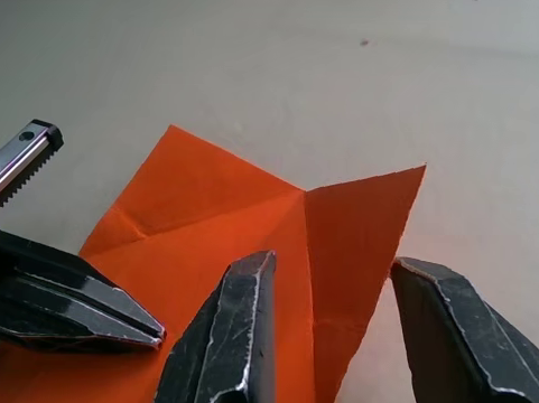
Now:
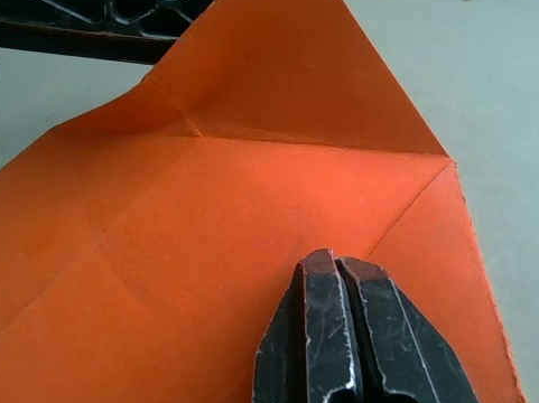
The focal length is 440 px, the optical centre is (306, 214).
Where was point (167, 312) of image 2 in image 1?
[161, 312]
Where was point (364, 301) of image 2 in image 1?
on the gripper
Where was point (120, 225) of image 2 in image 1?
[133, 259]
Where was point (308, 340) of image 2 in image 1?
on the gripper
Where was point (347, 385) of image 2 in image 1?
on the gripper
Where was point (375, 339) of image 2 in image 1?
on the gripper
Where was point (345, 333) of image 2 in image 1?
on the gripper
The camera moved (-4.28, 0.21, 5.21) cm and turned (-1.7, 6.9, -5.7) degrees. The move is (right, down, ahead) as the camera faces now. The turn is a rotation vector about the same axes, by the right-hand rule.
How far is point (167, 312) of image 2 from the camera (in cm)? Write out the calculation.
Match in image 1: (161, 312)
Lens distortion: small
With the camera's turn undone = (161, 312) rotated by (1.7, -6.9, 5.7) degrees = (92, 285)
Shift in x = 92 - 167 = -75 px
Pixels from centre = 92 - 306 = -214 px
Depth = (focal length * move right - pixels from centre * move ahead) / shift = (440 * (-4.28) - (-214) * 5.21) / (-75) = (-1883.2 - (-1114.94)) / (-75) = -768.26 / (-75) = 10.2 cm
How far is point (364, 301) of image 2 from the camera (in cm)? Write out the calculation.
Match in image 1: it moves with the camera, so can't triangulate
Depth ~ 7.2 cm
